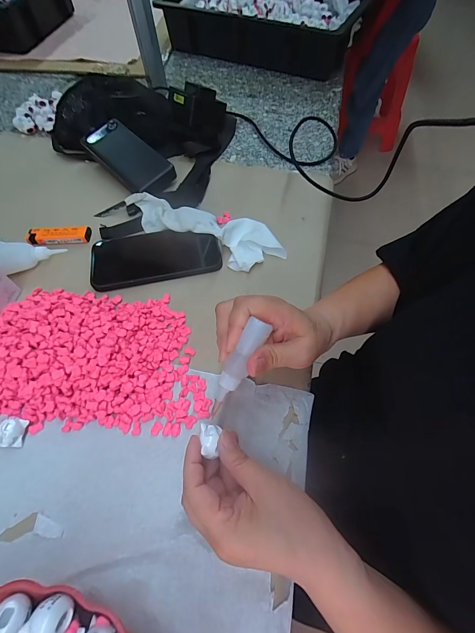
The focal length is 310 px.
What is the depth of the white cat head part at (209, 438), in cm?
25.2
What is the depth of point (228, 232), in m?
0.404
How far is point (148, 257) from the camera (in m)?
0.396
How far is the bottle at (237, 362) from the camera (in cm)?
24.9
